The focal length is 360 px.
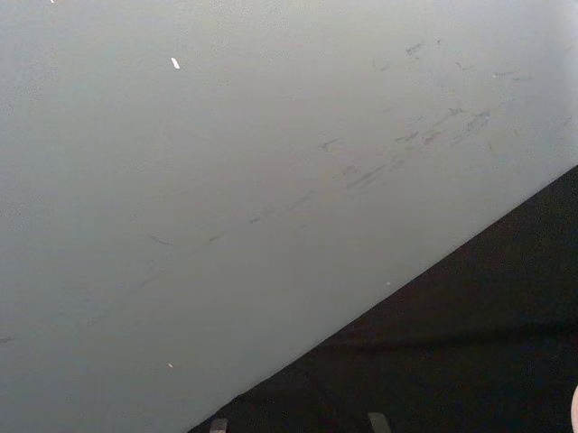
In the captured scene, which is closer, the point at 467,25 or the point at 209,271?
the point at 209,271

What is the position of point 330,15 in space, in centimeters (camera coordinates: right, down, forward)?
(4.4, -21.5, 38.9)

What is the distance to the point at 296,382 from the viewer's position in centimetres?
34.6

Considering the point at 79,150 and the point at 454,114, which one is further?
the point at 454,114

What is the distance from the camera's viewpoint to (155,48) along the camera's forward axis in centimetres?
33.4

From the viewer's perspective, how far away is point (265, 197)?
382mm

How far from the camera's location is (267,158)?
380 millimetres

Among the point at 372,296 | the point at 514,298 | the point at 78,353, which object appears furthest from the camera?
the point at 372,296

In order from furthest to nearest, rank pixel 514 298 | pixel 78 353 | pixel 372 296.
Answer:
pixel 372 296
pixel 78 353
pixel 514 298

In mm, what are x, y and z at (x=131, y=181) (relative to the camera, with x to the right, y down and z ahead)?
(-151, -28, 337)

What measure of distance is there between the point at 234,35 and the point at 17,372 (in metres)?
0.377

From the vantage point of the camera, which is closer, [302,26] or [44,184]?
[44,184]

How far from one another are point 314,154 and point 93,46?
23.5 cm

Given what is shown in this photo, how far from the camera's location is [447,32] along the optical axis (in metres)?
0.442

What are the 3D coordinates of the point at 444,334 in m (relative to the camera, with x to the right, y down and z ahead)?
(0.136, 0.108, 0.311)

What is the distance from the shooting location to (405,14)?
420mm

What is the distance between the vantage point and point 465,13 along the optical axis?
450mm

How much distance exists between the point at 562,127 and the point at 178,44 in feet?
1.790

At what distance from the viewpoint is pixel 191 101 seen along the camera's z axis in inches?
13.74

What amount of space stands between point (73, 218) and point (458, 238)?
17.63 inches

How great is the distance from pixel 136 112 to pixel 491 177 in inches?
17.71

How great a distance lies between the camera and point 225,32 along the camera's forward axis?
354 millimetres
